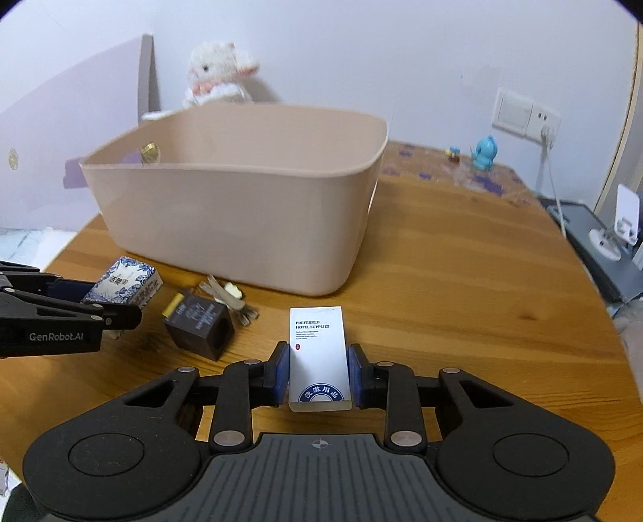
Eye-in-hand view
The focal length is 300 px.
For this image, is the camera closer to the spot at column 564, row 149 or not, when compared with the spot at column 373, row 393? no
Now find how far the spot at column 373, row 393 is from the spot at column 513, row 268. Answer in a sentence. In the real scene, the spot at column 513, row 268 and the spot at column 373, row 393 are separated by 298 mm, point to point.
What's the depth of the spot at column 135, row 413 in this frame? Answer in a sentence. The photo places the spot at column 135, row 413 at a depth of 59 mm.
